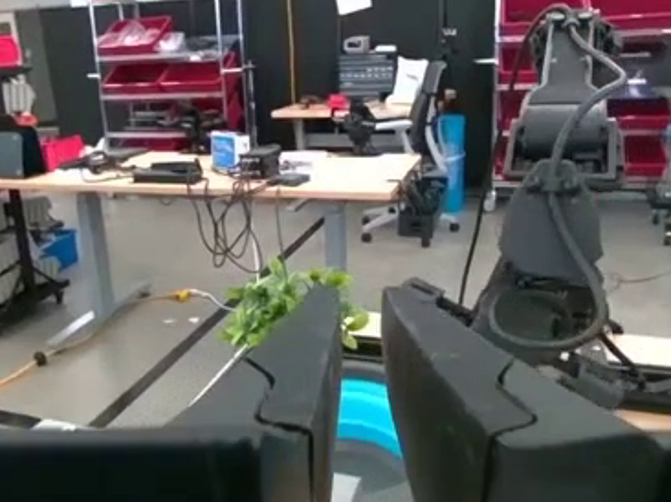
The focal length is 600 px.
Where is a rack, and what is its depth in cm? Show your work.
Position in the image: (167, 70)
Opposite edges: (90, 77), (244, 62)
Size in the image = √((244 - 90)² + (77 - 62)²) = 155 px
True size ≈ 128.9 cm
Depth = focal length × true size / size in the image = 600 × 128.9 / 155 = 499.0 cm
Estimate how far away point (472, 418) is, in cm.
6.4
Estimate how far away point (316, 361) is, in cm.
7.5
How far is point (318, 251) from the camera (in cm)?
356.9
